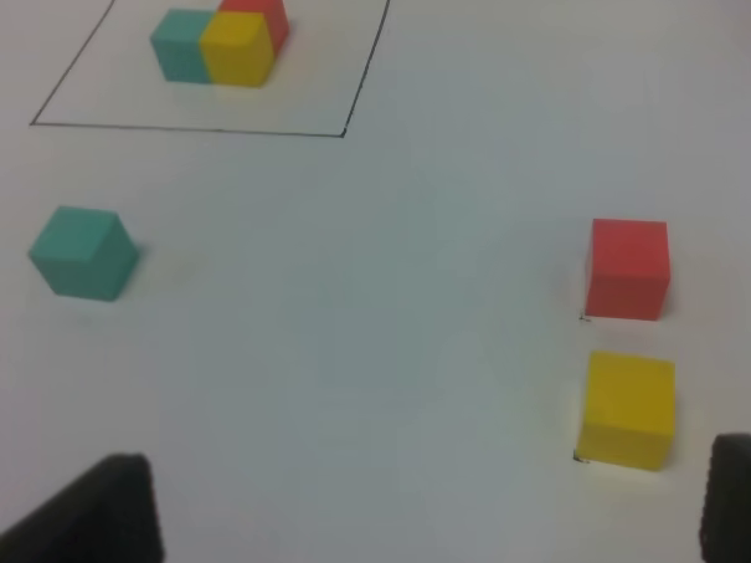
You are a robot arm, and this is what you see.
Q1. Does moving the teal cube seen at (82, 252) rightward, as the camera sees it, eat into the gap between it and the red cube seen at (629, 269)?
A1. yes

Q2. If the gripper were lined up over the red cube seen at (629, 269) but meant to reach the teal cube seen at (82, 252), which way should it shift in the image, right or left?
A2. left

